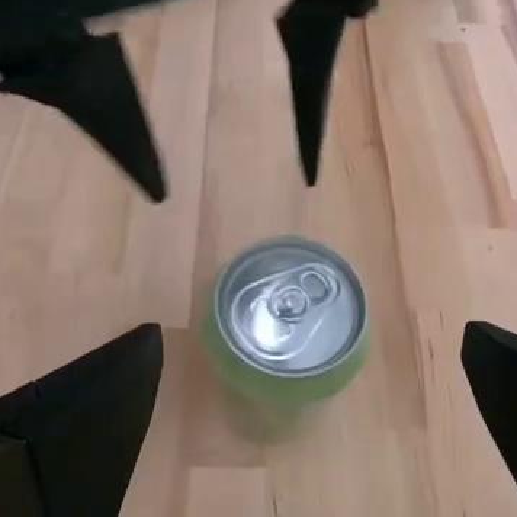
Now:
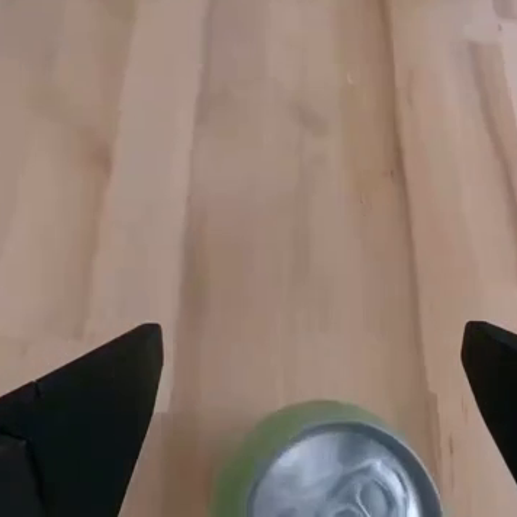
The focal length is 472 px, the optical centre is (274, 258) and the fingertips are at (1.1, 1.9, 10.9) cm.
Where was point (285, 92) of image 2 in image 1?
[279, 87]
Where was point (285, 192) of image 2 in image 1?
[282, 161]
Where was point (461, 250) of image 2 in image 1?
[434, 201]
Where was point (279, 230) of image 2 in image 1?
[278, 189]
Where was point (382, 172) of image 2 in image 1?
[363, 142]
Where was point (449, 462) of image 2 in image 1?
[429, 363]
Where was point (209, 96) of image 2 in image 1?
[218, 94]
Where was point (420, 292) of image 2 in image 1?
[399, 233]
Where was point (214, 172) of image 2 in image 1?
[224, 150]
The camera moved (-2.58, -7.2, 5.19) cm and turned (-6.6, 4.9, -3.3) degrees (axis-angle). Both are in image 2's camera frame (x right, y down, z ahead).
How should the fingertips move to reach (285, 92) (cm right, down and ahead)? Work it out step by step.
In image 1: (279, 87)
Lens distortion: small
Without the rotation = (279, 87) rotated by (6.6, -4.9, 3.3) degrees = (250, 22)
Parallax in y = 22 − 92 = -70 px
Pixels from centre = 22 − 258 = -236 px
Depth = (focal length × move down − pixels from centre × move ahead) ÷ parallax = (472 × (-7.2) − (-236) × 5.19) ÷ (-70) = (-3398.4 − (-1224.84)) ÷ (-70) = -2173.56 ÷ (-70) = 31.1 cm
Right of the camera = (x − centre x) × depth ÷ focal length = (285 − 274) × 31.1 ÷ 472 = 0.7 cm
Down from the camera = (y − centre y) × depth ÷ focal length = (92 − 258) × 31.1 ÷ 472 = -10.9 cm
Offset = (right, down, depth) − fingertips = (0.7, -10.9, 31.1) − (1.1, 1.9, 10.9) = (-0.4, -12.8, 20.2) cm
Between the fingers? no
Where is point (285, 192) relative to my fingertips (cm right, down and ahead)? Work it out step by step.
In image 1: (282, 161)
Lens distortion: small
Without the rotation = (282, 161) rotated by (6.6, -4.9, 3.3) degrees = (249, 102)
Parallax in y = 102 − 192 = -90 px
Pixels from centre = 102 − 258 = -156 px
Depth = (focal length × move down − pixels from centre × move ahead) ÷ parallax = (472 × (-7.2) − (-156) × 5.19) ÷ (-90) = (-3398.4 − (-809.64)) ÷ (-90) = -2588.76 ÷ (-90) = 28.8 cm
Right of the camera = (x − centre x) × depth ÷ focal length = (285 − 274) × 28.8 ÷ 472 = 0.7 cm
Down from the camera = (y − centre y) × depth ÷ focal length = (192 − 258) × 28.8 ÷ 472 = -4.0 cm
Offset = (right, down, depth) − fingertips = (0.7, -4.0, 28.8) − (1.1, 1.9, 10.9) = (-0.4, -5.9, 17.9) cm
Between the fingers? no
